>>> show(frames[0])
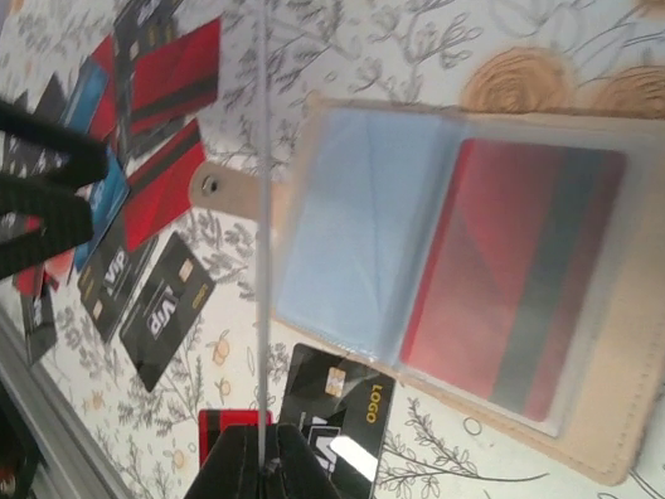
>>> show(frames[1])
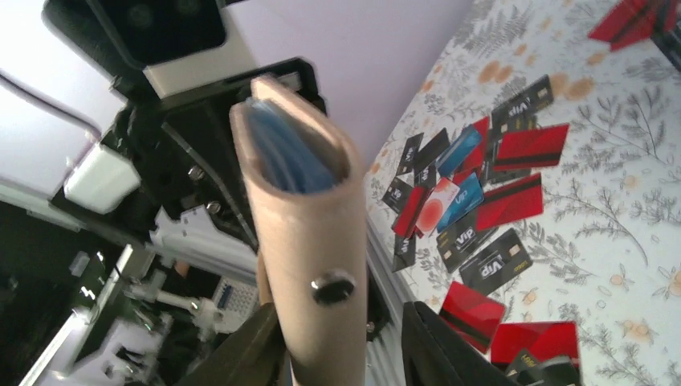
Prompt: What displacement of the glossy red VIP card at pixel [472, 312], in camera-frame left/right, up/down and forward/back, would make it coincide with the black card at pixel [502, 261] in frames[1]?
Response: Right by 3.2 cm, up by 5.9 cm, back by 0.5 cm

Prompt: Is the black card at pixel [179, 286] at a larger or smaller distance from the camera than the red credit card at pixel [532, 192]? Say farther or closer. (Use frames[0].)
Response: Farther

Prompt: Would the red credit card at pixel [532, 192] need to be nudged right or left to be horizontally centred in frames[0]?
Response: Left

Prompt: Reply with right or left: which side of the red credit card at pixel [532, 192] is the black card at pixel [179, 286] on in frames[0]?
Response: Left

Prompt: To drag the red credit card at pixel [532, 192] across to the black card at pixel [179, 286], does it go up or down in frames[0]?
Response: Down

